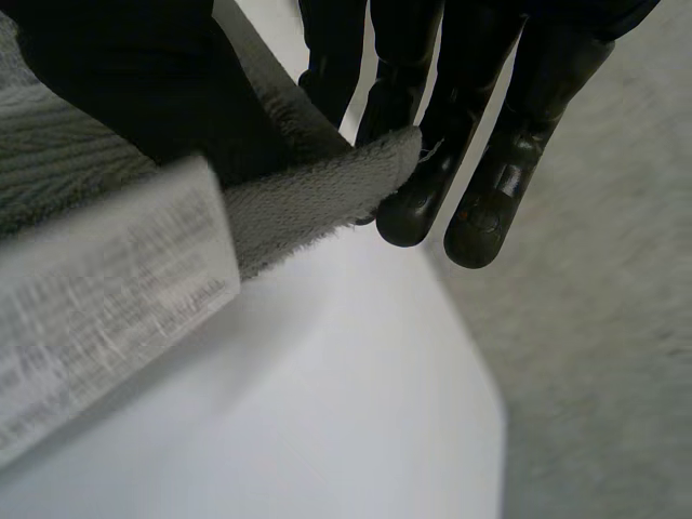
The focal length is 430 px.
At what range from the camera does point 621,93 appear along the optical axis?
1.494ft

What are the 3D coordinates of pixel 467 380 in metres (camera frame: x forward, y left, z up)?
(0.499, -0.147, -0.146)

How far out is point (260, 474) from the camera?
0.195 m

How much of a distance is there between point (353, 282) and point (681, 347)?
1.364ft

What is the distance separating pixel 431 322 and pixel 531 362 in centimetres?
17.8

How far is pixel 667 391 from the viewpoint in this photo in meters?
0.506

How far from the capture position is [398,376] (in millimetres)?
353

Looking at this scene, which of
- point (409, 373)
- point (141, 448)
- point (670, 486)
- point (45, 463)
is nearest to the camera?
point (45, 463)

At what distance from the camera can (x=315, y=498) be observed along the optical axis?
0.714ft

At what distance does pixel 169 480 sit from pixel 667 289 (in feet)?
1.787

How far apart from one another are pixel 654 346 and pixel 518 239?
0.200 meters

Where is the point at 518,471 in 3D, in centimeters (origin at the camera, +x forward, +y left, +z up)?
(59.7, -24.9, -30.5)

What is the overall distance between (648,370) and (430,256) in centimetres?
29.2

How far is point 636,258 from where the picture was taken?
486mm

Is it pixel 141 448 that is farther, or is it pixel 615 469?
pixel 615 469

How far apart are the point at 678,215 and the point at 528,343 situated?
0.728 feet

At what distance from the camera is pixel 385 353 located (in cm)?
35.2

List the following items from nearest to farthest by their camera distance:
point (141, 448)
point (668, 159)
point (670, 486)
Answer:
point (141, 448), point (668, 159), point (670, 486)

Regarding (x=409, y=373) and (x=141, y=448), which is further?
(x=409, y=373)

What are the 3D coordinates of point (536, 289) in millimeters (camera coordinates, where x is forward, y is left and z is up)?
(534, -245, -42)

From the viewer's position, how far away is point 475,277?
56.1 centimetres

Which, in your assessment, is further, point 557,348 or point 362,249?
point 557,348

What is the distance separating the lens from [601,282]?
0.505 m
